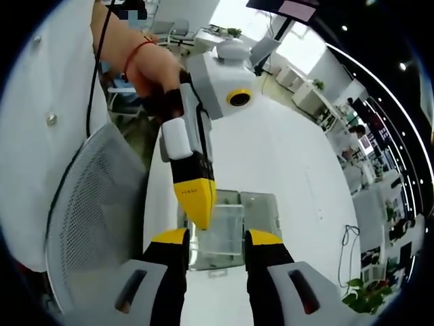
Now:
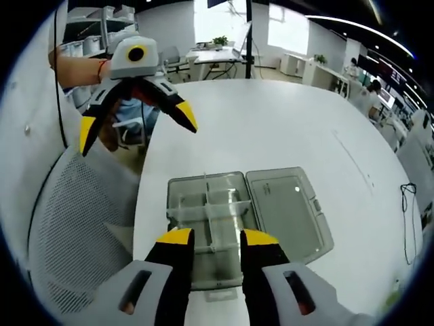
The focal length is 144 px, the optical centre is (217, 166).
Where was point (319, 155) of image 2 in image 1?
[288, 185]
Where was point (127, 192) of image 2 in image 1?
[138, 183]
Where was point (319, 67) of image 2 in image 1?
[314, 91]
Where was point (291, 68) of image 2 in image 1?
[287, 81]
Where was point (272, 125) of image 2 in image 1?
[260, 149]
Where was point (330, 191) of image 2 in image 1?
[288, 214]
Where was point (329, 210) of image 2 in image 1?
[284, 227]
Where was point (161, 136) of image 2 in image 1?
hidden
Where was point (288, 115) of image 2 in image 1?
[275, 142]
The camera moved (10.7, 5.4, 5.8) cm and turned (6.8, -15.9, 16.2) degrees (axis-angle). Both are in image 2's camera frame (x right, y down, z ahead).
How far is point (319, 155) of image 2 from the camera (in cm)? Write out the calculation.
Match in image 1: (288, 185)
Lens distortion: too large to triangulate
Depth ≈ 29.9 cm
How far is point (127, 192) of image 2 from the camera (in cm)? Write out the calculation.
Match in image 1: (138, 183)
Lens distortion: too large to triangulate
Depth ≈ 23.8 cm
